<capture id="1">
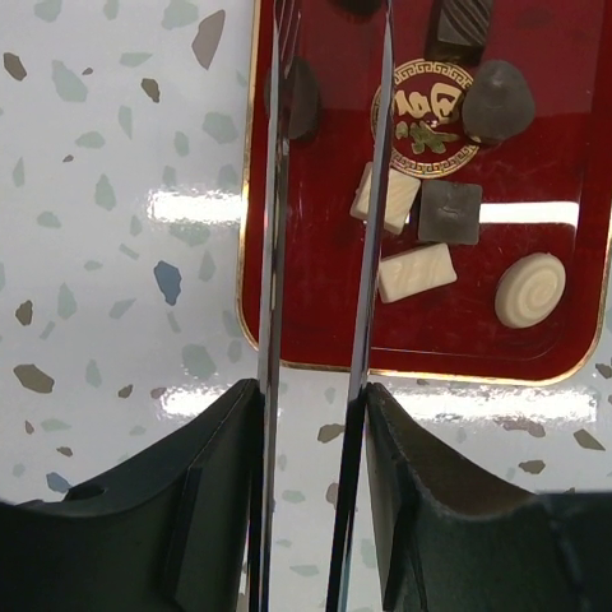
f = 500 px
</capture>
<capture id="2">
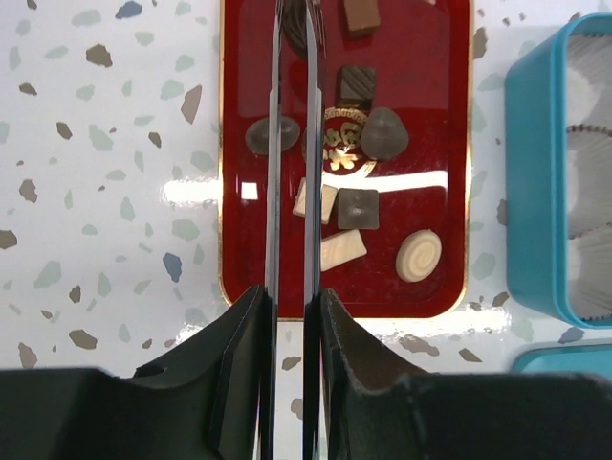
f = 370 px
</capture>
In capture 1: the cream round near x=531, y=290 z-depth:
9 inches
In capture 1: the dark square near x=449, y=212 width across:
1 inch
